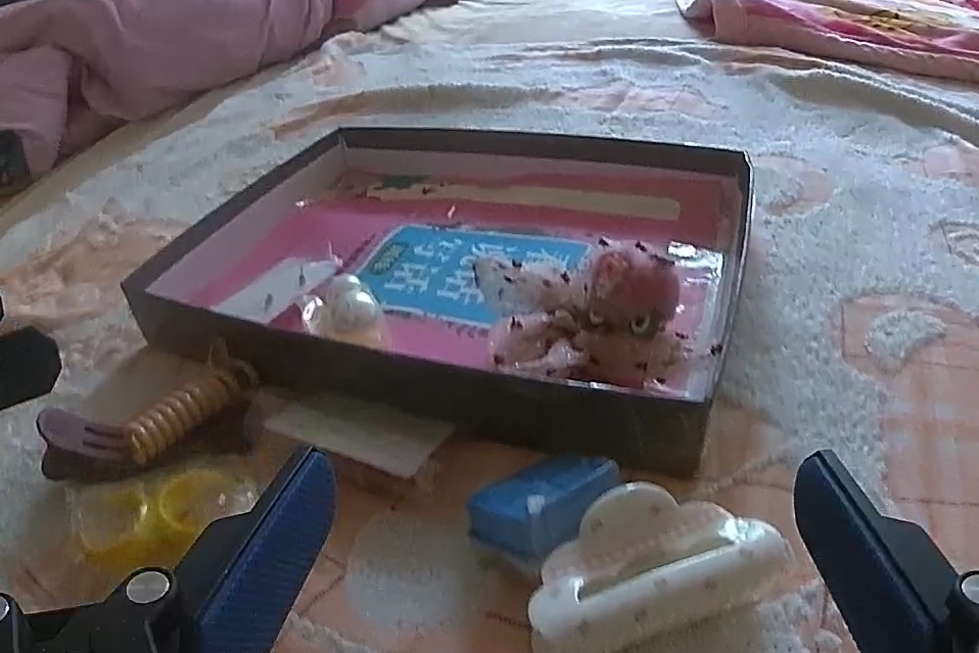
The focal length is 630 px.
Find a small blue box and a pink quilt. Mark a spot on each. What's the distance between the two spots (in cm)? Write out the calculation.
Small blue box: at (532, 511), depth ≈ 16.9 cm
Pink quilt: at (817, 12), depth ≈ 76.9 cm
Offset across the image ≈ 58.0 cm
Depth offset = 76.9 − 16.9 = 60.0 cm
Distance = √(offset across the image² + depth offset²) = √(58.0² + 60.0²) = 83.5 cm
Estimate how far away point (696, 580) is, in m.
0.15
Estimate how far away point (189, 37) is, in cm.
70.5
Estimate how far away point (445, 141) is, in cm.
43.2
